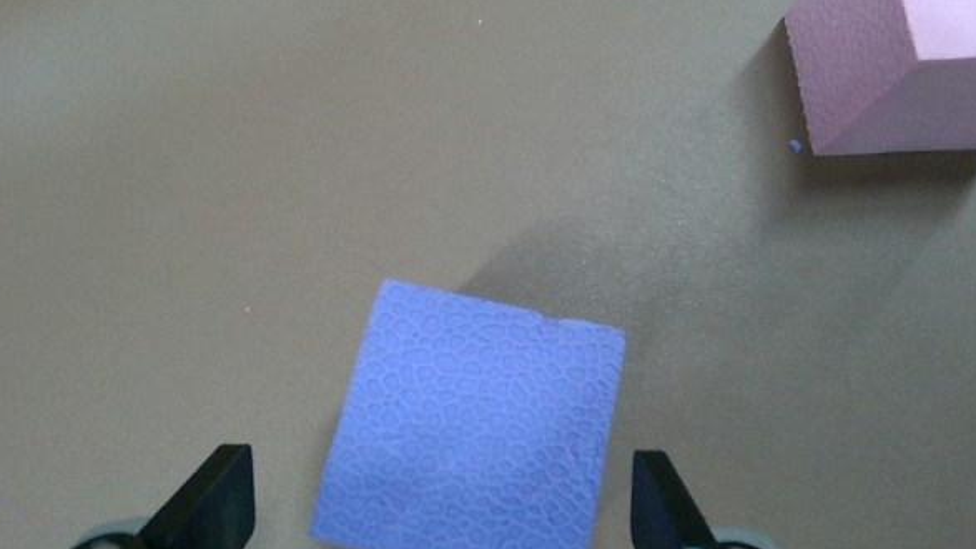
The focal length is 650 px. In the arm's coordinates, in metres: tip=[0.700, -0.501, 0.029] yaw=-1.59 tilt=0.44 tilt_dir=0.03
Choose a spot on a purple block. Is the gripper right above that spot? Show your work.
Purple block: at (471, 458)
Going straight down, the gripper lands at: (443, 483)
Error right in the picture ≈ 0.008 m
Error up in the picture ≈ 0.005 m
Picture right, in the arm's axes = (cos(yaw), sin(yaw)) = (cos(-1.59), sin(-1.59)) = (-0.019, -1.000)
Picture up, in the arm's axes = (-sin(yaw), cos(yaw)) = (1.000, -0.019)
Move = error right × picture right + error up × picture up = 0.008 × (-0.019, -1.000) + 0.005 × (1.000, -0.019) = (0.005, -0.008) m
Goal = tip + move = (0.700, -0.501) + (0.005, -0.008) = (0.705, -0.509) m
Length of the move = √(0.005² + (-0.008)²) = 0.009 m
Lined up (within 0.02 m)? 0.009 < 0.02, so yes
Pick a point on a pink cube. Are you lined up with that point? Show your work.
Pink cube: at (911, 17)
Going straight down, the gripper lands at: (443, 483)
Error right in the picture ≈ 0.128 m
Error up in the picture ≈ 0.115 m
Picture right, in the arm's axes = (cos(yaw), sin(yaw)) = (cos(-1.59), sin(-1.59)) = (-0.019, -1.000)
Picture up, in the arm's axes = (-sin(yaw), cos(yaw)) = (1.000, -0.019)
Move = error right × picture right + error up × picture up = 0.128 × (-0.019, -1.000) + 0.115 × (1.000, -0.019) = (0.113, -0.130) m
Goal = tip + move = (0.700, -0.501) + (0.113, -0.130) = (0.813, -0.631) m
Length of the move = √(0.113² + (-0.130)²) = 0.172 m
Lined up (within 0.02 m)? 0.172 ≥ 0.02, so no
